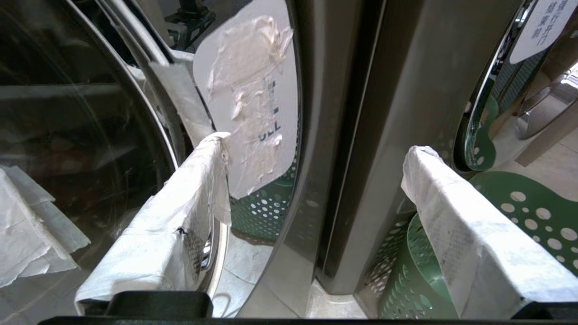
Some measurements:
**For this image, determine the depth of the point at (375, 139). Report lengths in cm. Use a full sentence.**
The point at (375, 139) is at a depth of 27.2 cm.

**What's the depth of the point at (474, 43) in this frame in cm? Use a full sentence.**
Along the camera's viewing axis, the point at (474, 43) is 22.0 cm out.

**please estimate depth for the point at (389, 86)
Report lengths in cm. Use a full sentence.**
The point at (389, 86) lies at roughly 23.1 cm from the camera.

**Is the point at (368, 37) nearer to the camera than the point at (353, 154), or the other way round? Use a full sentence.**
Of the point at (353, 154) and the point at (368, 37), nearest the camera position is the point at (368, 37).

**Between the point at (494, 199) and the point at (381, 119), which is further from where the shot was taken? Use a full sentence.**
In terms of distance to the camera, between the point at (381, 119) and the point at (494, 199) the larger belongs to the point at (494, 199).

